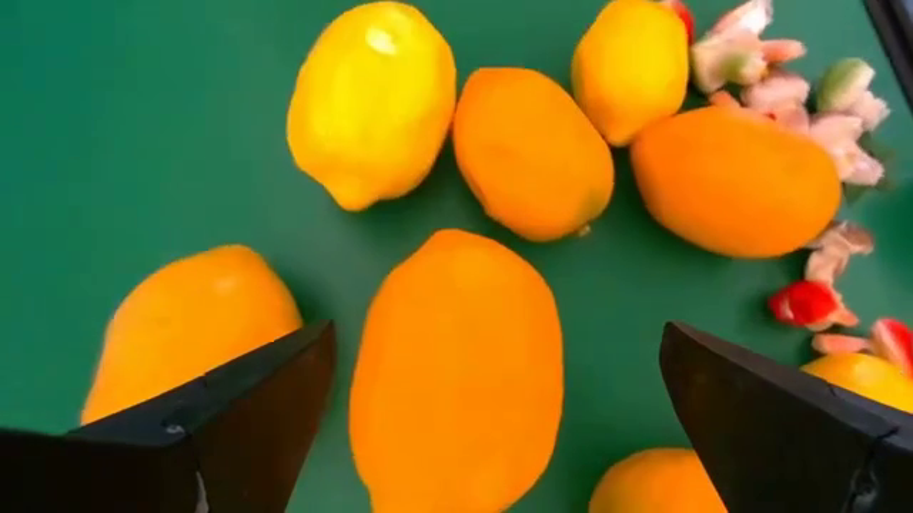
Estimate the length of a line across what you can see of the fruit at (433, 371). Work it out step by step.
Real span ≈ 6.7 cm
Edges: (355, 371), (562, 371)
Span in pixels = 562 - 355 = 207 px
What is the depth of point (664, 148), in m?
0.185
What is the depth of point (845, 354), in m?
0.182
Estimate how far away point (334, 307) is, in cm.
20.4
